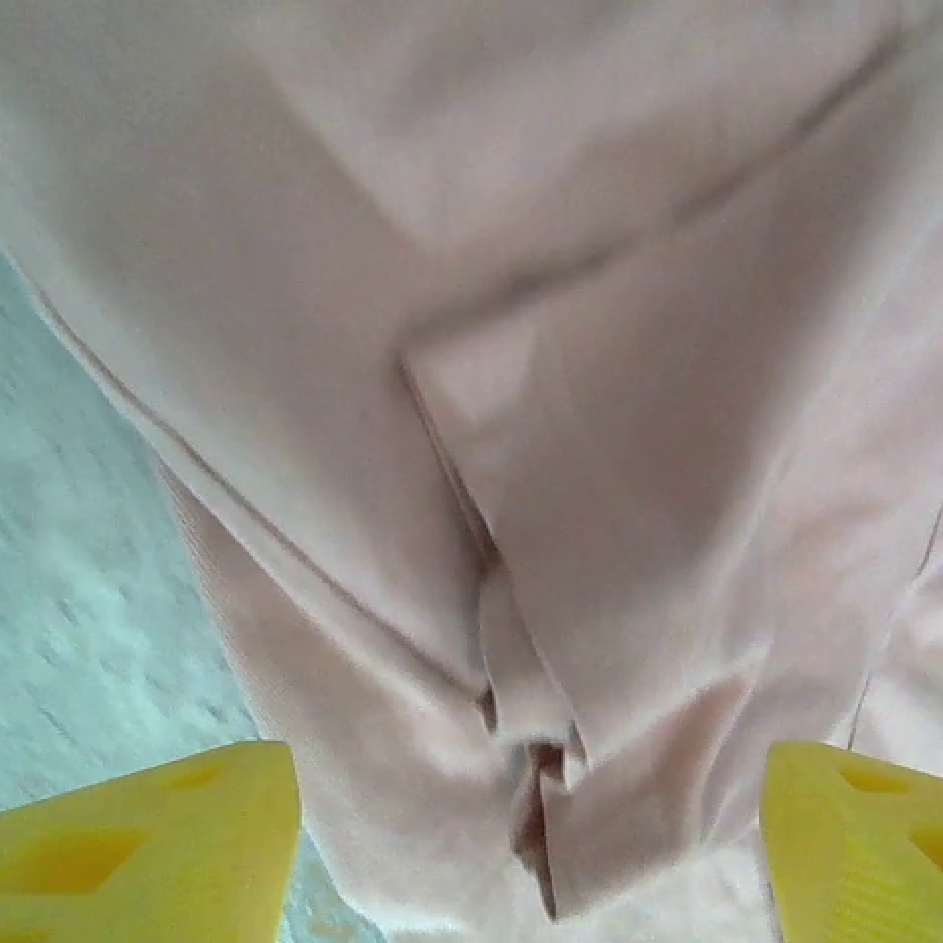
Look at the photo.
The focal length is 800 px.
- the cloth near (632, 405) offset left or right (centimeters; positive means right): 2.1
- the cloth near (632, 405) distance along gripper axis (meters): 0.084
